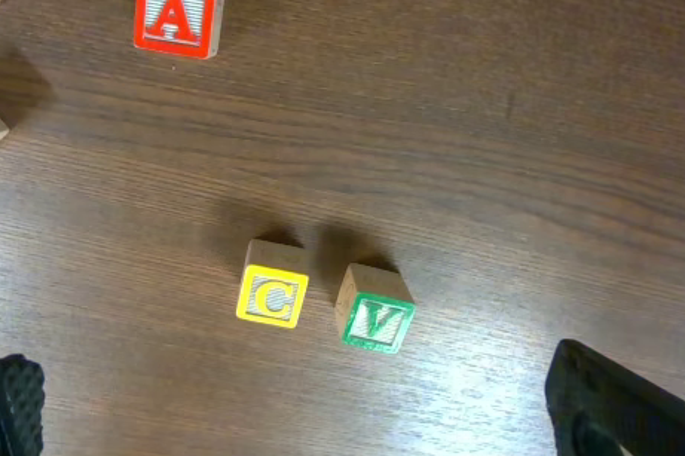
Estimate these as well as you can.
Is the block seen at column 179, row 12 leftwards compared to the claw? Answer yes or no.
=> yes
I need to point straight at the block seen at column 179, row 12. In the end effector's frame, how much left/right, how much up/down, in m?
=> Move the gripper 0.039 meters to the left and 0.058 meters up.
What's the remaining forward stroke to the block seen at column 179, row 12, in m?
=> Close to 0.130 meters.
